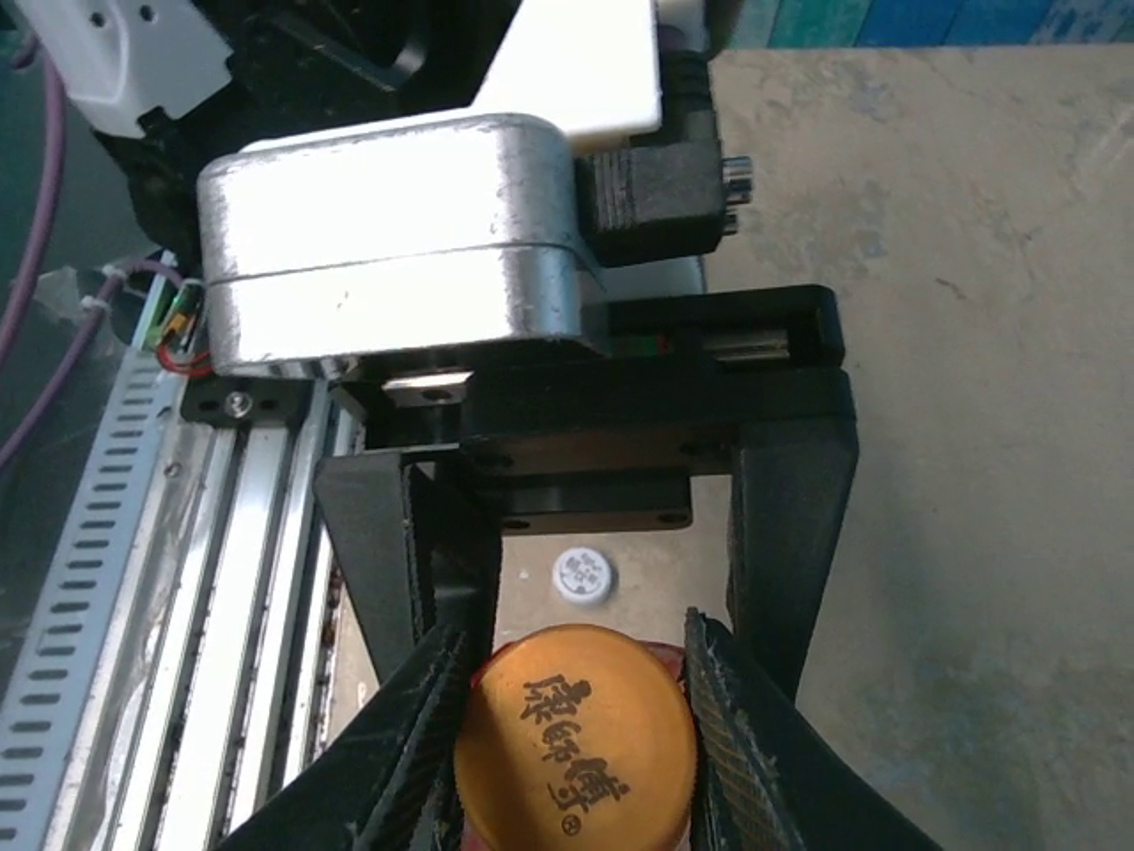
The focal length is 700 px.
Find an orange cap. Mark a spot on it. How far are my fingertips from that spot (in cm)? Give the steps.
Where the fingertips would meet: pixel (578, 658), depth ≈ 9.6 cm
Orange cap: pixel (576, 745), depth ≈ 8.3 cm
Ahead = object depth - fingertip depth = 8.3 - 9.6 = -1.3 cm
Right of the fingertips ≈ 0.0 cm
Down from the fingertips ≈ 0.6 cm
Distance = √(ahead² + right² + down²) = √((-1.3)² + 0.0² + 0.6²) = 1.4 cm
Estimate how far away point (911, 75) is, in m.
0.555
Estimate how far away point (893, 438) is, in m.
0.394
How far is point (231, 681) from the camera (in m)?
0.331
